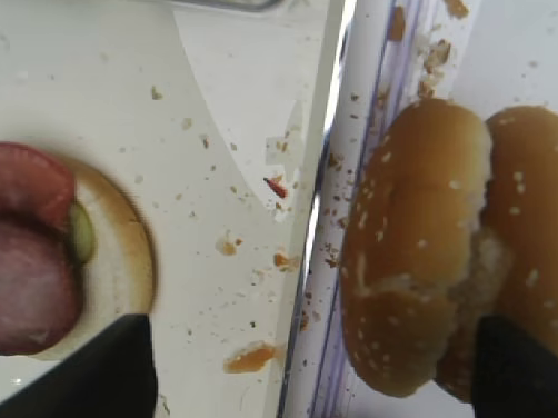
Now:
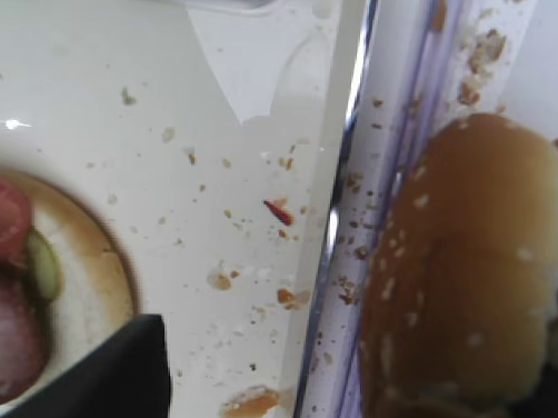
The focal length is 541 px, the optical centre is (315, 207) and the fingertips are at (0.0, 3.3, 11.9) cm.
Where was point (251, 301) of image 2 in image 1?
[252, 265]
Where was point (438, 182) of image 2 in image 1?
[397, 144]
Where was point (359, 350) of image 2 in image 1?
[342, 286]
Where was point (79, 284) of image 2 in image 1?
[109, 247]
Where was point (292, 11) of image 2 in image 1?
[288, 25]
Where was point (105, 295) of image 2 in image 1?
[130, 256]
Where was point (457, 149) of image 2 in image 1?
[410, 121]
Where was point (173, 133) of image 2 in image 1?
[191, 123]
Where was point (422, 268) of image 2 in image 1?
[386, 201]
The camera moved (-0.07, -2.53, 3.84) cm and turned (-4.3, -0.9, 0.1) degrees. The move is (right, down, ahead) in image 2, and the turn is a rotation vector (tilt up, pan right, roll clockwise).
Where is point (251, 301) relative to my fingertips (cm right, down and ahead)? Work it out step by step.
In image 1: (252, 265)
Lens distortion: small
With the camera's turn undone = (252, 265) rotated by (4.3, 0.9, -0.1) degrees = (261, 224)
Disparity in y = 224 - 301 = -77 px
Pixels from centre = 224 - 207 = 17 px
Depth = (focal length * move down - pixels from centre * move ahead) / disparity = (541 * (-2.53) - 17 * 3.84) / (-77) = (-1368.73 - 65.28) / (-77) = -1434.01 / (-77) = 18.6 cm
Right of the camera = (x - centre x) * depth / focal length = (251 - 315) * 18.6 / 541 = -2.2 cm
Down from the camera = (y - centre y) * depth / focal length = (301 - 207) * 18.6 / 541 = 3.2 cm
From the fingertips = (right, down, depth) - fingertips = (-2.2, 3.2, 18.6) - (0.0, 3.3, 11.9) = (-2.2, -0.1, 6.7) cm
Between the fingers? no
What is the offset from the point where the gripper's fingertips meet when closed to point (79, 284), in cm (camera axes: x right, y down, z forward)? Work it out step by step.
In image 1: (109, 247)
Lens distortion: small
With the camera's turn undone = (109, 247) rotated by (4.3, 0.9, -0.1) degrees = (119, 207)
Disparity in y = 207 - 284 = -77 px
Pixels from centre = 207 - 207 = 0 px
Depth = (focal length * move down - pixels from centre * move ahead) / disparity = (541 * (-2.53) - 0 * 3.84) / (-77) = (-1368.73 - 0) / (-77) = -1368.73 / (-77) = 17.8 cm
Right of the camera = (x - centre x) * depth / focal length = (79 - 315) * 17.8 / 541 = -7.8 cm
Down from the camera = (y - centre y) * depth / focal length = (284 - 207) * 17.8 / 541 = 2.5 cm
From the fingertips = (right, down, depth) - fingertips = (-7.8, 2.5, 17.8) - (0.0, 3.3, 11.9) = (-7.8, -0.8, 5.9) cm
Between the fingers? no
